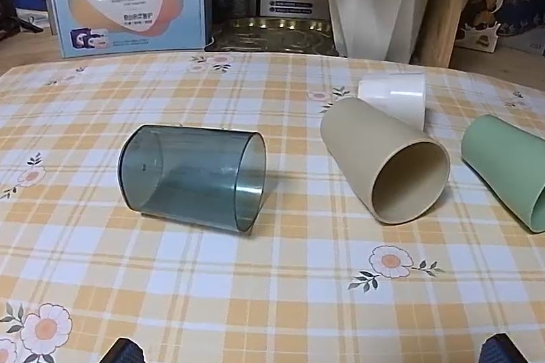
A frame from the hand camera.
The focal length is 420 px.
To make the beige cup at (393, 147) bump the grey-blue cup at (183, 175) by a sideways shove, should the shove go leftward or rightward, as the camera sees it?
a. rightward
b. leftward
b. leftward
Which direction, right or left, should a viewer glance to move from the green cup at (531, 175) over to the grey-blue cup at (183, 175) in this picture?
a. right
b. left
b. left
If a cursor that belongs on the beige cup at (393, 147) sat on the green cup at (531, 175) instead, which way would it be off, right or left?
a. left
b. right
b. right
